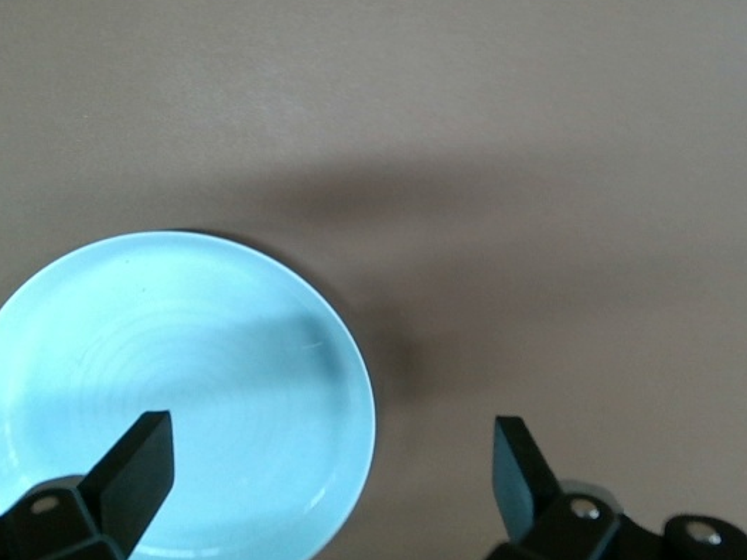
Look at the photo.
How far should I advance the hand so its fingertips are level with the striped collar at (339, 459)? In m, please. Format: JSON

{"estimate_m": null}

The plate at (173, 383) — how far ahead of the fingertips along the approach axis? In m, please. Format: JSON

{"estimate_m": 0.100}

